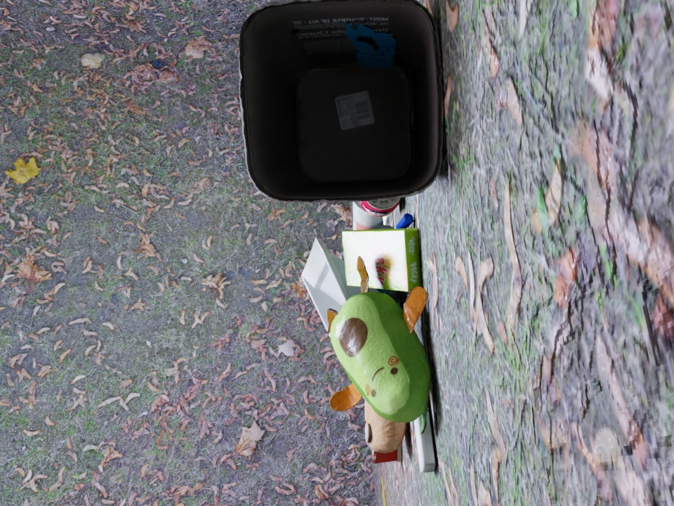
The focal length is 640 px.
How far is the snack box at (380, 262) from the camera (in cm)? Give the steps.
Endpoints: (343, 258), (420, 258)
True size ≈ 11.1 cm
Apparent size = 420 − 343 = 77 px
Distance = focal length × true size ÷ apparent size = 640 × 11.1 ÷ 77 = 92.3 cm
